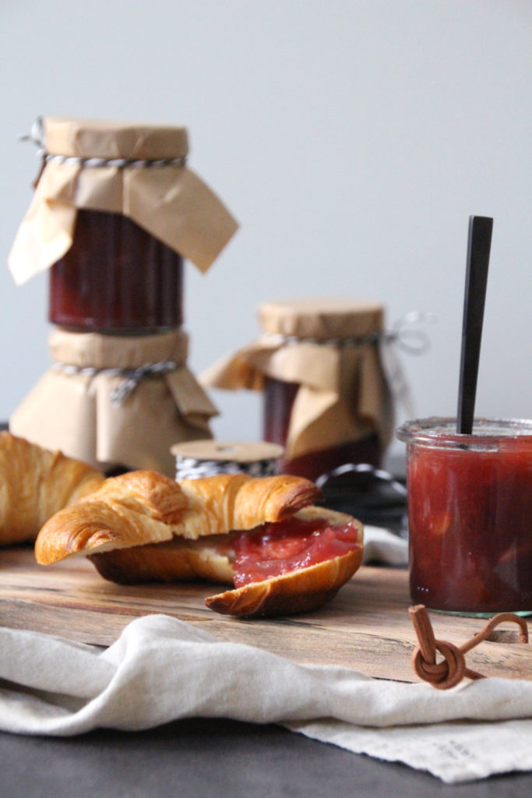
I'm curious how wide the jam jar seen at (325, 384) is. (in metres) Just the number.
0.077
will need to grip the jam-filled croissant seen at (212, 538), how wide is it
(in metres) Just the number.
0.058
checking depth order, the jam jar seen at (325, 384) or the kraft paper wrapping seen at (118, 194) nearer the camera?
kraft paper wrapping
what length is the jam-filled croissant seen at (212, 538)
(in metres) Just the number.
0.140
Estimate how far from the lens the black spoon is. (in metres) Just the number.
0.645
